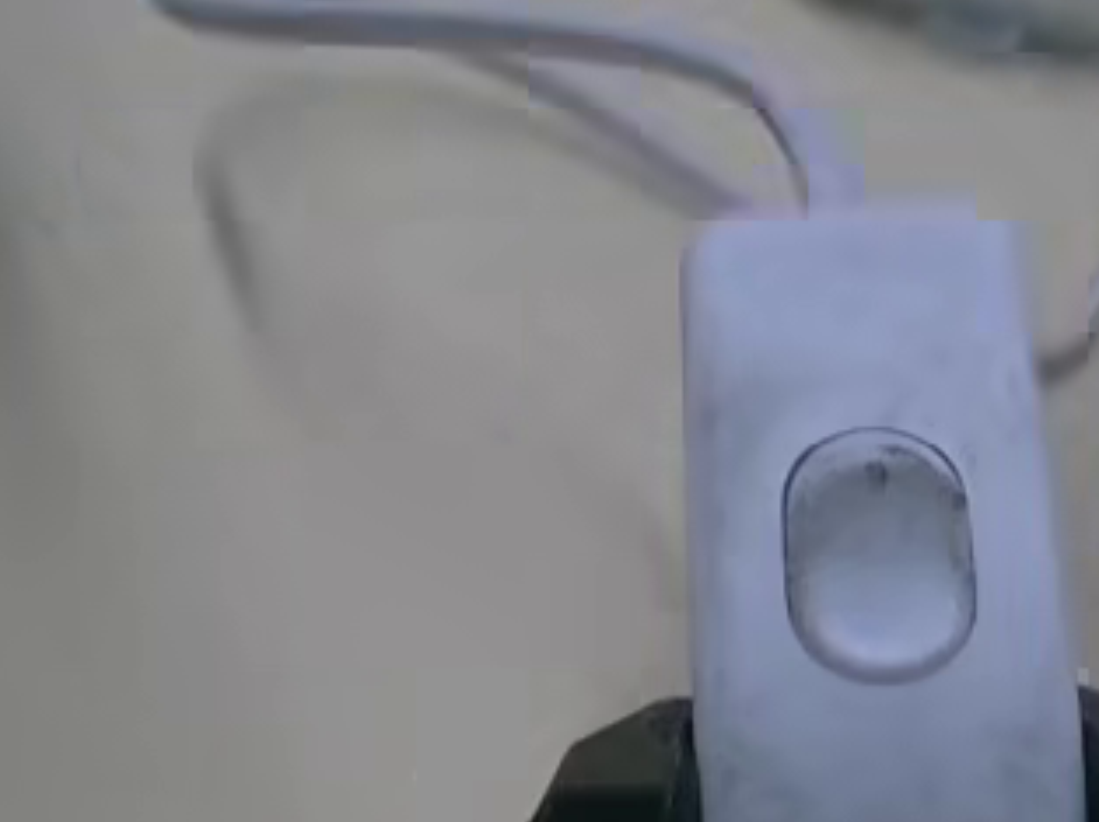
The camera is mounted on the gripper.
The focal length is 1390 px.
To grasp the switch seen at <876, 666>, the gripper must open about 1 cm.
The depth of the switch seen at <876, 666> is 8 cm.
